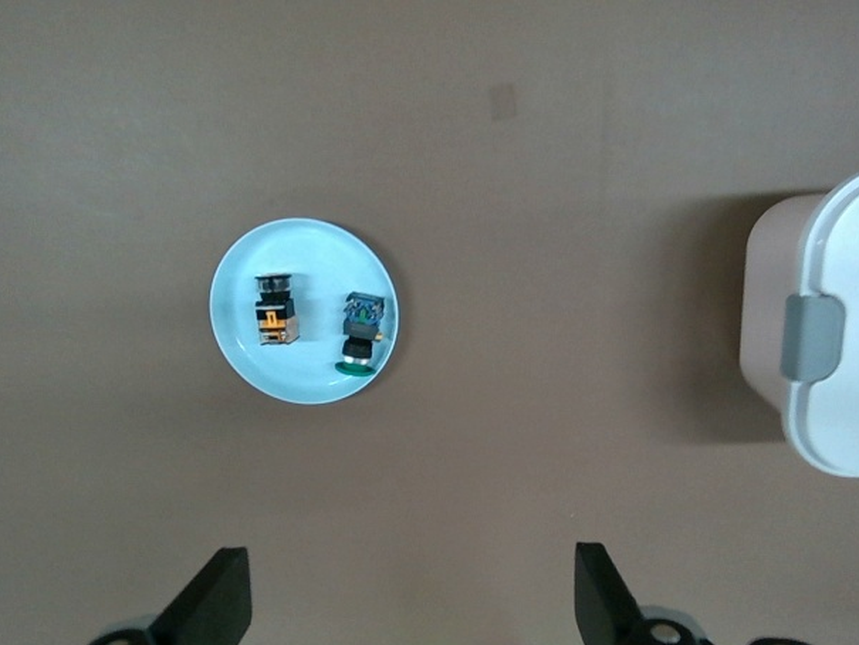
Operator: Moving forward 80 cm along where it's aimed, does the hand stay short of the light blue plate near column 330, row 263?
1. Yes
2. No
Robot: 2
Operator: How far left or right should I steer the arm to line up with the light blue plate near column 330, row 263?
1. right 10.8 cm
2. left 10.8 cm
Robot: 2
